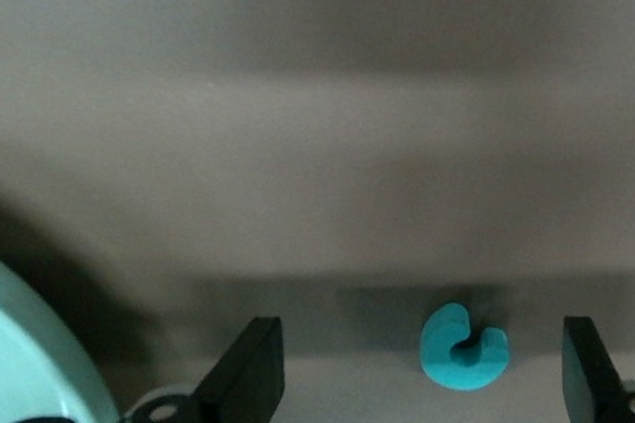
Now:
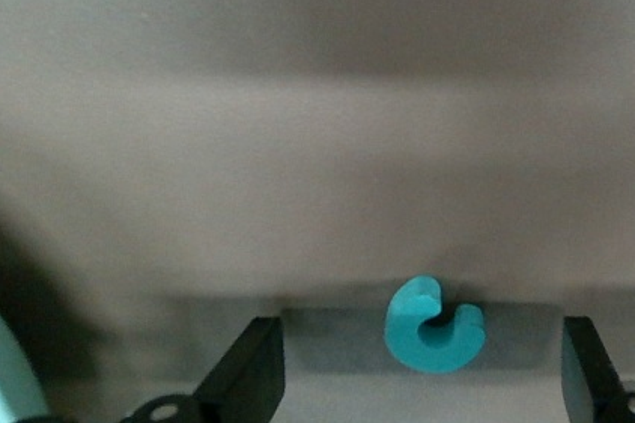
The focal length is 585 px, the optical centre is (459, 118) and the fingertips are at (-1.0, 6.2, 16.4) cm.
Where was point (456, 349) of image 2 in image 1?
[483, 368]
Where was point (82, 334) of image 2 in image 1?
[126, 321]
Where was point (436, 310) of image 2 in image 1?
[466, 335]
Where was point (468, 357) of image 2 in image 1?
[493, 374]
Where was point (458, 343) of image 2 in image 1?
[484, 363]
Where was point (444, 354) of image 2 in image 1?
[472, 372]
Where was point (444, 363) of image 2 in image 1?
[471, 380]
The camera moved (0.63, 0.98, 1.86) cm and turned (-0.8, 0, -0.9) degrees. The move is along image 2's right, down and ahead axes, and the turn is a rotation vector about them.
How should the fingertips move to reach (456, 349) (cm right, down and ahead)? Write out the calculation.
Same point in image 1: (483, 368)
Lens distortion: small
Corrected for the turn = (483, 368) rotated by (0.8, 0, 0.9) degrees = (479, 359)
Disparity in x = 479 − 456 = 23 px
Pixels from centre = 479 − 459 = 20 px
Depth = (focal length × move right − pixels from centre × move ahead) ÷ disparity = (585 × 0.63 − 20 × 1.86) ÷ 23 = (368.55 − 37.2) ÷ 23 = 331.35 ÷ 23 = 14.4 cm
Right of the camera = (x − centre x) × depth ÷ focal length = (456 − 459) × 14.4 ÷ 585 = -0.1 cm
Down from the camera = (y − centre y) × depth ÷ focal length = (349 − 118) × 14.4 ÷ 585 = 5.7 cm
Offset = (right, down, depth) − fingertips = (-0.1, 5.7, 14.4) − (-1.0, 6.2, 16.4) = (0.9, -0.5, -2.0) cm
Between the fingers? yes
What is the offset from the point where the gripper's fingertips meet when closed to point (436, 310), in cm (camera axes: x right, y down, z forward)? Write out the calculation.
Same point in image 1: (466, 335)
Lens distortion: small
Corrected for the turn = (466, 335) rotated by (0.8, 0, 0.9) degrees = (463, 326)
Disparity in x = 463 − 436 = 27 px
Pixels from centre = 463 − 459 = 4 px
Depth = (focal length × move right − pixels from centre × move ahead) ÷ disparity = (585 × 0.63 − 4 × 1.86) ÷ 27 = (368.55 − 7.44) ÷ 27 = 361.11 ÷ 27 = 13.4 cm
Right of the camera = (x − centre x) × depth ÷ focal length = (436 − 459) × 13.4 ÷ 585 = -0.5 cm
Down from the camera = (y − centre y) × depth ÷ focal length = (310 − 118) × 13.4 ÷ 585 = 4.4 cm
Offset = (right, down, depth) − fingertips = (-0.5, 4.4, 13.4) − (-1.0, 6.2, 16.4) = (0.5, -1.8, -3.0) cm
Between the fingers? no
